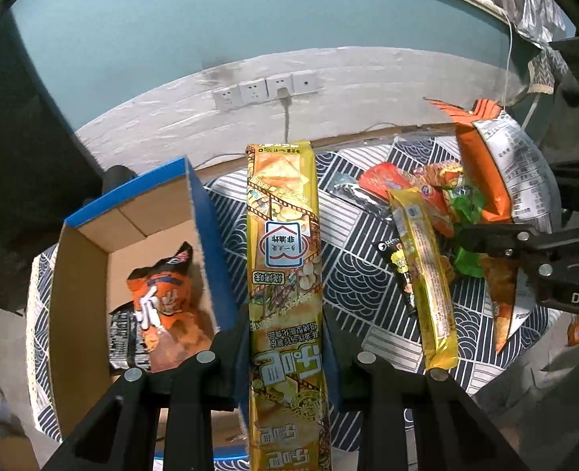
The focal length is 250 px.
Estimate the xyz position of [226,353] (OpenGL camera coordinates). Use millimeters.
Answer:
(-23, -43, -80)

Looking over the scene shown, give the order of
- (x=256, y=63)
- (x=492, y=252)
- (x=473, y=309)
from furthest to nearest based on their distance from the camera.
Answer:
(x=256, y=63) > (x=473, y=309) > (x=492, y=252)

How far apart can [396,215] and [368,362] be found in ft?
0.79

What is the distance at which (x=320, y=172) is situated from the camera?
364 mm

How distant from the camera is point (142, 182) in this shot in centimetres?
26.3

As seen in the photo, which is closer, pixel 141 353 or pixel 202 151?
pixel 141 353

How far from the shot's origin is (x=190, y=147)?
2.601 ft

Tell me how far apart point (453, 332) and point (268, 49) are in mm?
783

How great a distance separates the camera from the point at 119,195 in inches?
10.29

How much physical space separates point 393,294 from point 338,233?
0.11 m

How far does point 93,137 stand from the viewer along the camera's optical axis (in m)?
0.59

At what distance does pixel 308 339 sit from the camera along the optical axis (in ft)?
0.33

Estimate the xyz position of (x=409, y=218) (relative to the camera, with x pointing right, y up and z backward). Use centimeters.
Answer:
(13.7, 2.1, -25.8)

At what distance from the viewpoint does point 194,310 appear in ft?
0.83

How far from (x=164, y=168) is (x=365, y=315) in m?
0.29

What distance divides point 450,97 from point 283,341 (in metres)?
1.23

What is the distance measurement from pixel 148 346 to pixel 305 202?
196mm

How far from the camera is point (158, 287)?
0.21 m

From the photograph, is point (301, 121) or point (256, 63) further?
point (301, 121)

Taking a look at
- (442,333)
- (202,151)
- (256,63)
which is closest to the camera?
(442,333)

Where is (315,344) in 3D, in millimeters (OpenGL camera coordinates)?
(12, -47, -100)

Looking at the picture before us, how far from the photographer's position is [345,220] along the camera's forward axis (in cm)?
33.1

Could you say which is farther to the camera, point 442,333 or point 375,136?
point 375,136
